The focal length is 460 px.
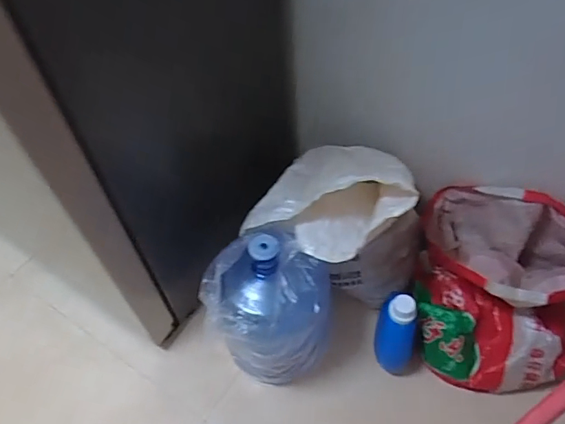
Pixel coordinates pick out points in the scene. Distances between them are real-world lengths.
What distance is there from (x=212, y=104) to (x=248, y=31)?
10.41 inches

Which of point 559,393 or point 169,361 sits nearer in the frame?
point 559,393

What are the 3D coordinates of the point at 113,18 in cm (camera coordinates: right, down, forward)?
(-26.5, -30.2, 72.5)

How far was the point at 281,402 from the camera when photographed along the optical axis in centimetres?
121.9

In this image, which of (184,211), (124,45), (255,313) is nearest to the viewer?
(124,45)

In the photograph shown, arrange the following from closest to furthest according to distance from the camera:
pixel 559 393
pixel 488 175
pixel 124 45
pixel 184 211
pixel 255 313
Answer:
1. pixel 559 393
2. pixel 124 45
3. pixel 255 313
4. pixel 488 175
5. pixel 184 211

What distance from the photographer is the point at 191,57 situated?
766mm

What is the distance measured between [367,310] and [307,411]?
12.49 inches

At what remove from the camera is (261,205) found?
104.7 cm

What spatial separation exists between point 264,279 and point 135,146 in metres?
0.420

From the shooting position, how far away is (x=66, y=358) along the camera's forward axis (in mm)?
1323

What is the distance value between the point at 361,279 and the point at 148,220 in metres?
0.599

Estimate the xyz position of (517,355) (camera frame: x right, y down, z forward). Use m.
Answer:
(0.556, 0.340, 1.089)

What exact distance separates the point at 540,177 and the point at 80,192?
3.100ft

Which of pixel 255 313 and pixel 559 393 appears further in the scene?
pixel 255 313

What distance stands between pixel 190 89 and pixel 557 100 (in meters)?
0.681

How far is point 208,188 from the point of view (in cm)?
116.2

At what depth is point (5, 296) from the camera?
54.81 inches

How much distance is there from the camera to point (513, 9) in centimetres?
63.0

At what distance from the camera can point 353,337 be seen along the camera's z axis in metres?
1.301

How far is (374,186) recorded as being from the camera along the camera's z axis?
3.096 ft

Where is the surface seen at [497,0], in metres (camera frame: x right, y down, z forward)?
(0.281, -0.277, 0.601)

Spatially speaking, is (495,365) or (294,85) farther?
(495,365)
